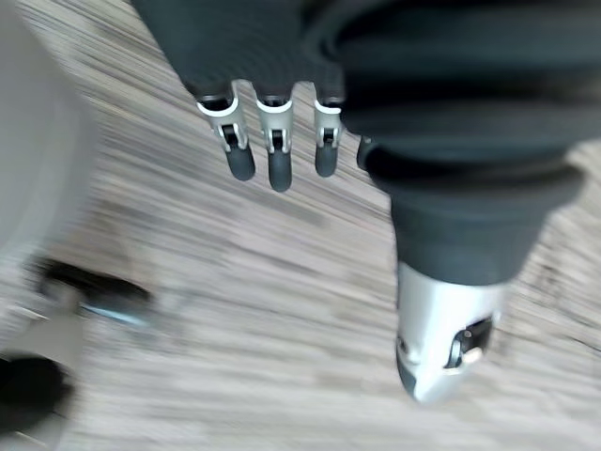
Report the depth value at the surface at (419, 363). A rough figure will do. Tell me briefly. I'd say 14 centimeters.
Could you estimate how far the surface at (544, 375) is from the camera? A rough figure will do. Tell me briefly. Depth: 112 centimeters.
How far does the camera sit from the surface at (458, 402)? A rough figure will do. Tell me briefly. That's 92 centimeters.
